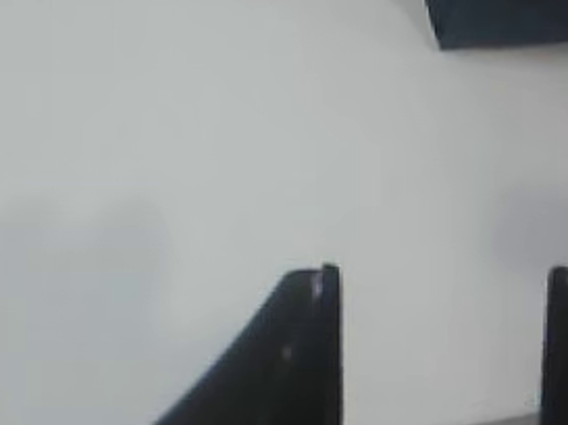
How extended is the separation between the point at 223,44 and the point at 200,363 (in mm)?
128

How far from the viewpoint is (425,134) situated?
382 millimetres

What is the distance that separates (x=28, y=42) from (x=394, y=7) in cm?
14.5

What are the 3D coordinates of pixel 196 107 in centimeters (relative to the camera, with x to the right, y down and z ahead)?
(-3.3, -4.0, 39.7)

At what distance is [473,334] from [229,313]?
0.082 metres

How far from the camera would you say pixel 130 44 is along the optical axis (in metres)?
0.413

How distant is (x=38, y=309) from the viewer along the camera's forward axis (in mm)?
366

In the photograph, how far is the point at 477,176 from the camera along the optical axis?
1.219 ft

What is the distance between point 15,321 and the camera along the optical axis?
0.365 m

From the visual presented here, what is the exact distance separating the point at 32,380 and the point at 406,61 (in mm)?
173

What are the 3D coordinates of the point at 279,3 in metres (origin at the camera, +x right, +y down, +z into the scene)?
(-0.002, -0.085, 0.416)

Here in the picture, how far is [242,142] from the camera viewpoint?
38.7cm

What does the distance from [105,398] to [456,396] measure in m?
0.112

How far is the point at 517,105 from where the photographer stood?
383 millimetres

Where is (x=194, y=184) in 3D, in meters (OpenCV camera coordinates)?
(-0.032, -0.011, 0.382)

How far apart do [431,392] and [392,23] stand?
0.149 meters

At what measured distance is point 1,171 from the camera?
0.392 metres

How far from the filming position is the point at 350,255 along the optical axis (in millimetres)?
363
